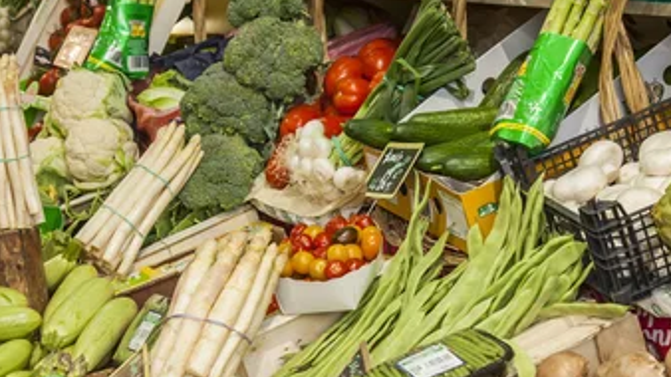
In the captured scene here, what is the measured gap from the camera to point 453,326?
3.38m

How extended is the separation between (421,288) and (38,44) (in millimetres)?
3340

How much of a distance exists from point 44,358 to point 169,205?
3.62 ft

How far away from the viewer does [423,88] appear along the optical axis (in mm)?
4289

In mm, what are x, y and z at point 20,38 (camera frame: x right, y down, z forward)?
(-1557, -742, 6980)

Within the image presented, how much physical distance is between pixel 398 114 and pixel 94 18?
7.20 ft

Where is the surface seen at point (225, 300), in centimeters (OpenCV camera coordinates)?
(-28, 29, 357)

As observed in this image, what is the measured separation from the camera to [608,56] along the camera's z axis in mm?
3693

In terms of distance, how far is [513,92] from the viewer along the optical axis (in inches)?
146

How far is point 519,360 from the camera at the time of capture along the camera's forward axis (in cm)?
307

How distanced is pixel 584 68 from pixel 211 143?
56.5 inches

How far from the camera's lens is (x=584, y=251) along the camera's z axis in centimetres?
341

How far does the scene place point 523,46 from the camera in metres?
4.40

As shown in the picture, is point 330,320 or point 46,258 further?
point 46,258

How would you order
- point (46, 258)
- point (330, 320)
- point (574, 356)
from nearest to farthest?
point (574, 356) → point (330, 320) → point (46, 258)

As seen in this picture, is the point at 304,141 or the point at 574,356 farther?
the point at 304,141

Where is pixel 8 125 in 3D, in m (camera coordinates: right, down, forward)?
(-0.88, -0.17, 3.79)

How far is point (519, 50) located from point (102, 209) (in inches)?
56.9

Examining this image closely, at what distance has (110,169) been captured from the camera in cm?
498

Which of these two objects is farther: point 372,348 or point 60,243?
point 60,243

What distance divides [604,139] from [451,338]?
2.67ft

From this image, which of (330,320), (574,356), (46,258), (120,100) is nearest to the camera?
(574,356)

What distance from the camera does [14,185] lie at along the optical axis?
3.83 m
